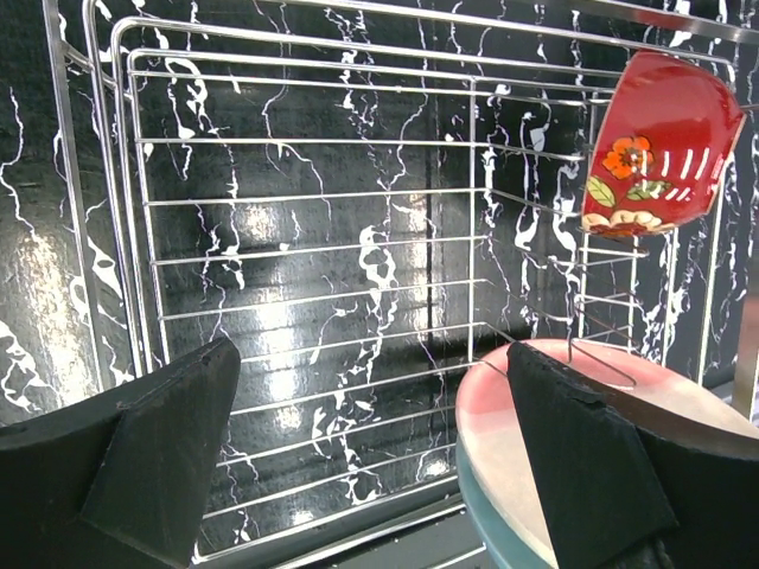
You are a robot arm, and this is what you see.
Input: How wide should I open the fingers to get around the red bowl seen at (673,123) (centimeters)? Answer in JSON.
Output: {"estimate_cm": 7.4}
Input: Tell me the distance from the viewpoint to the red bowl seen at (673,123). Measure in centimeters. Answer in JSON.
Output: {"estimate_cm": 25.3}
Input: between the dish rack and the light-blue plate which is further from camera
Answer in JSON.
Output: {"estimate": "dish rack"}
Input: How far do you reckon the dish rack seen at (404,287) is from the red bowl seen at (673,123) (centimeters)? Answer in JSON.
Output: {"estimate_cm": 18.5}
